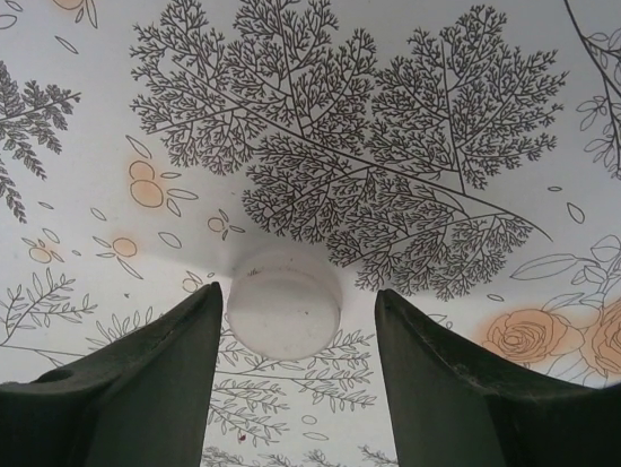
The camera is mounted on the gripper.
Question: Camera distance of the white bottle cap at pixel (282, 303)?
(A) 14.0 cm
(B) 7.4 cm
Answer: A

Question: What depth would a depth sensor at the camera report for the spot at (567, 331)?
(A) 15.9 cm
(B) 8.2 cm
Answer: A

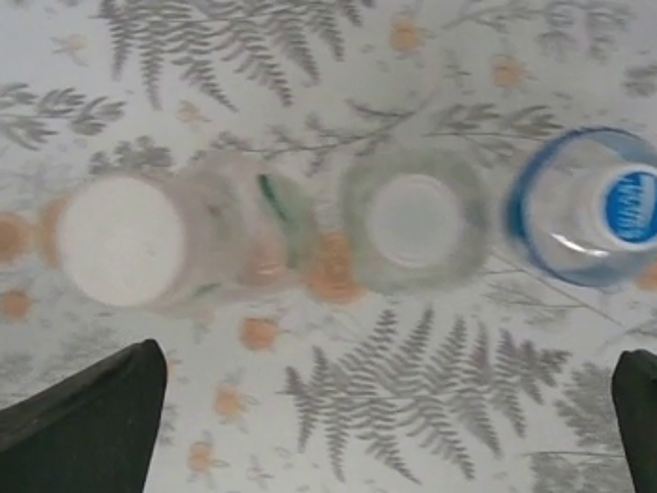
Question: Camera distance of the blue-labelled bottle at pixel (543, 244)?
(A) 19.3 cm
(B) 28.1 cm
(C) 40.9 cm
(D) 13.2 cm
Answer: B

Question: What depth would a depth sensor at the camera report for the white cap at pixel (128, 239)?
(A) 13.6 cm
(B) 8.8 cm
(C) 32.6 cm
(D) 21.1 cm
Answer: D

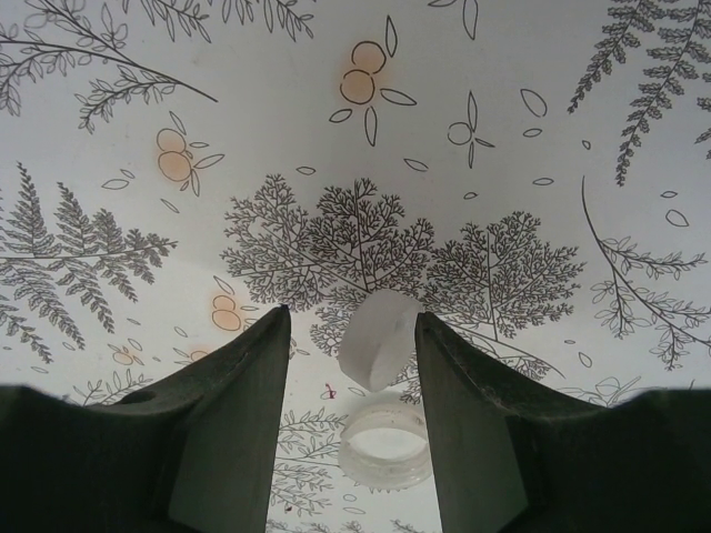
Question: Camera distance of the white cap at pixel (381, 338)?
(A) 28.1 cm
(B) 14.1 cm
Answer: B

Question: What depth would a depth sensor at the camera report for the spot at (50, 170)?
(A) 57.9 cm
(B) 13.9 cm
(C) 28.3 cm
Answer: B

